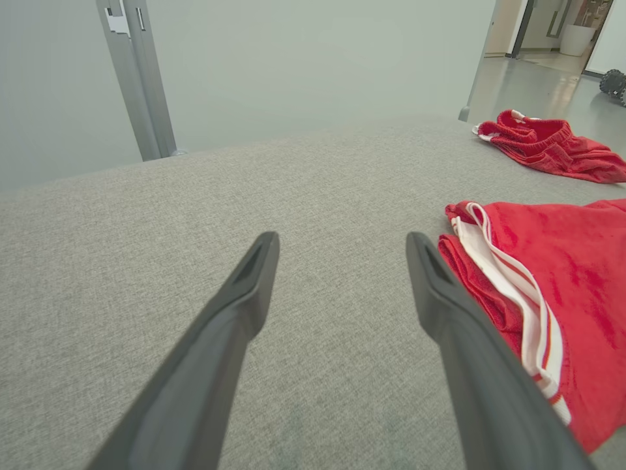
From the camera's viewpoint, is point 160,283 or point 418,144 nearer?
point 160,283

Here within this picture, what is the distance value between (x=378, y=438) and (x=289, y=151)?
327mm

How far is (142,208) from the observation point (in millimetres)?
285

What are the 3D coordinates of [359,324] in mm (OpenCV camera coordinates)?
(30, 56, 200)

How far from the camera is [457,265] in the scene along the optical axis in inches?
8.91

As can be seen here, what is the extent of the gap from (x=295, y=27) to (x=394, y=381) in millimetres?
749

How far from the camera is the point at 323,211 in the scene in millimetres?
290

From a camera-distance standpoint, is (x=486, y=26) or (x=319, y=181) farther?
(x=486, y=26)

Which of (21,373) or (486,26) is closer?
(21,373)

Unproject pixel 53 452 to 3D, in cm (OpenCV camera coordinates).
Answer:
(-11.4, 9.6, 14.3)

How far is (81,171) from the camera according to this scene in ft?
2.009

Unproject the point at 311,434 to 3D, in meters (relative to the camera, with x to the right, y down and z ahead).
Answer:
(0.000, 0.095, 0.155)

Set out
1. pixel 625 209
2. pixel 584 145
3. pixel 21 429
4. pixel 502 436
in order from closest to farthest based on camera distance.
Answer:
1. pixel 502 436
2. pixel 21 429
3. pixel 625 209
4. pixel 584 145

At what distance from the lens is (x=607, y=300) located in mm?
195

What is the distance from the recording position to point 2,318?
194 millimetres

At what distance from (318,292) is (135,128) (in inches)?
23.37

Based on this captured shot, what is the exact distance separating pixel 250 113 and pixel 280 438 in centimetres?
71.2

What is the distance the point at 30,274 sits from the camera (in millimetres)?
222

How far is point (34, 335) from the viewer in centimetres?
18.6

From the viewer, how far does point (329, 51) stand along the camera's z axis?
2.477 ft

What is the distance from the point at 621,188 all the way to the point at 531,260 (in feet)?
1.011

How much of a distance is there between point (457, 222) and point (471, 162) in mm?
194

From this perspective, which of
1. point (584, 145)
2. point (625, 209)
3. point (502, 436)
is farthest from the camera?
point (584, 145)
